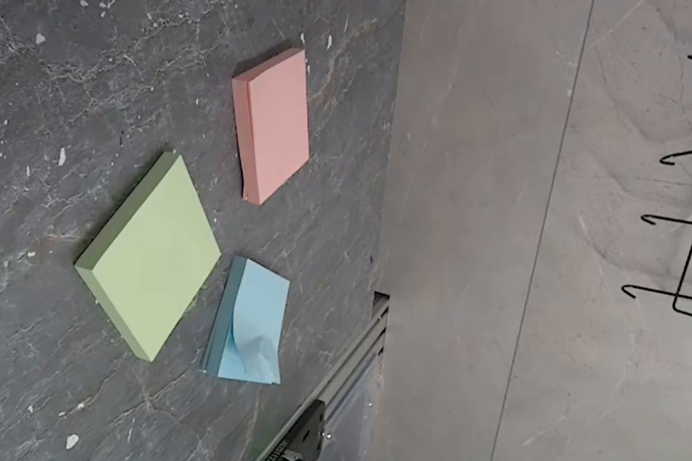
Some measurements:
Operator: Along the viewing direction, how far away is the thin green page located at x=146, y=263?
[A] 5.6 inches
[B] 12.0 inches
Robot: [B] 12.0 inches
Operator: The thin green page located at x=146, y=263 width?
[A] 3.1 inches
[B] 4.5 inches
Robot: [A] 3.1 inches
